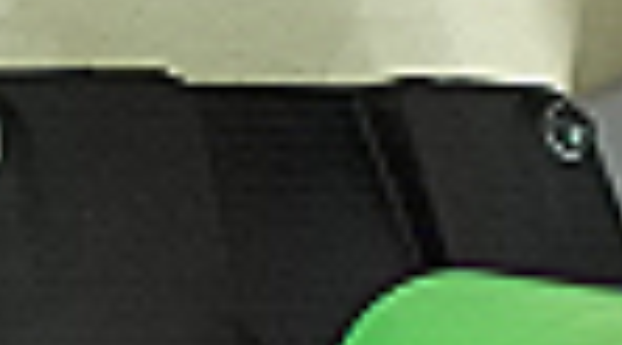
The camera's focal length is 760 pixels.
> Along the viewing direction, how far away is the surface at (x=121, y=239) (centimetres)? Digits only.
48.3
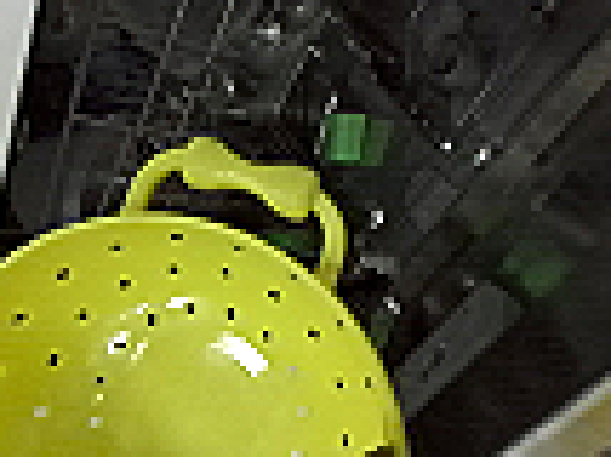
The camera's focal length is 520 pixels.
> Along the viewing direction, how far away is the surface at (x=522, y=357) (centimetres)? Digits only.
20.6
